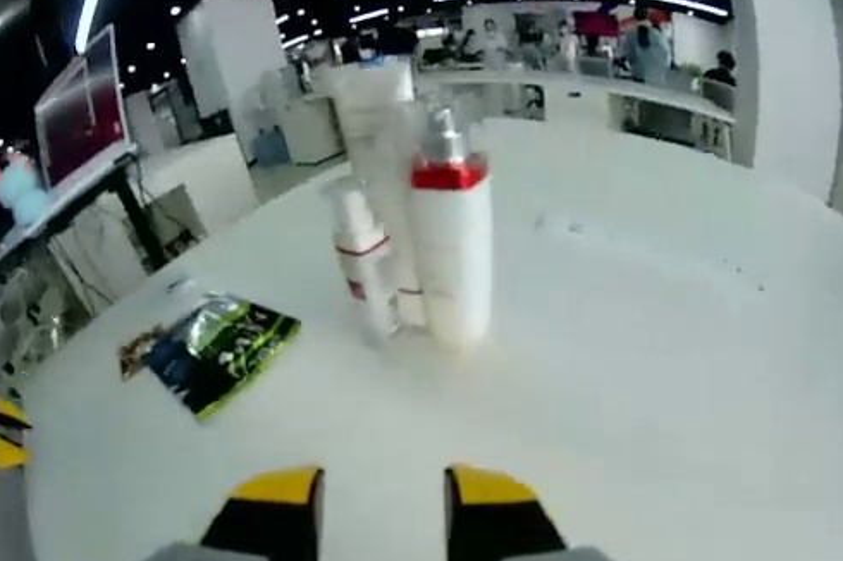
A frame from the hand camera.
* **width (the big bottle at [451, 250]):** 4.5 cm
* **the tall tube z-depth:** 18.8 cm
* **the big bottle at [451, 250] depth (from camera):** 19.4 cm
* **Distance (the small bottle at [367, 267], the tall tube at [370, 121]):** 8.9 cm
